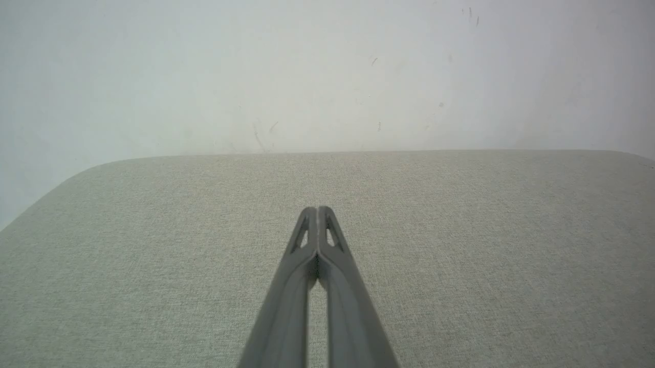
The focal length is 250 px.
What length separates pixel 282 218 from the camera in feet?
0.878

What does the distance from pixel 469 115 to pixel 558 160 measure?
0.643ft

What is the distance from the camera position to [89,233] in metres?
0.256

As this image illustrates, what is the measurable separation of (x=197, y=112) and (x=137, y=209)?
287mm

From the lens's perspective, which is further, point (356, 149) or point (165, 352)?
point (356, 149)

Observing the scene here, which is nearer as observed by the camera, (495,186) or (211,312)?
(211,312)

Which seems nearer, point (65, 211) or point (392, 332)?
point (392, 332)

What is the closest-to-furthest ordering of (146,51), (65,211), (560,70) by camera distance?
(65,211)
(146,51)
(560,70)

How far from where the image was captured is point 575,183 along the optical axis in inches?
13.10

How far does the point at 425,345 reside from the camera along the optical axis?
0.543 ft

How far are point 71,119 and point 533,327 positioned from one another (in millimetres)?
790

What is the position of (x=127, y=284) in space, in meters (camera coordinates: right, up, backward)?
(-0.164, -0.090, -0.203)

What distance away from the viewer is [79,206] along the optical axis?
302 millimetres

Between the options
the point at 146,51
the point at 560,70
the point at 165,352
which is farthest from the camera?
the point at 560,70

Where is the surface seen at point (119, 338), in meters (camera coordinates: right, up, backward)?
(-0.143, -0.113, -0.169)

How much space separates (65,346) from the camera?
6.45 inches

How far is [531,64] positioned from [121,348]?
0.729 metres

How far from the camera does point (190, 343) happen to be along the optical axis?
16.7 cm

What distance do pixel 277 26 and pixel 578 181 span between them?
1.712ft

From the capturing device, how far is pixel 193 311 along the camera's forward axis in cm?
18.5

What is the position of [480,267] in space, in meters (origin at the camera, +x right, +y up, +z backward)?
(0.133, -0.078, -0.213)

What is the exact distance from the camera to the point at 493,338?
0.169m

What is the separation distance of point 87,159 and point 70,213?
0.372 metres
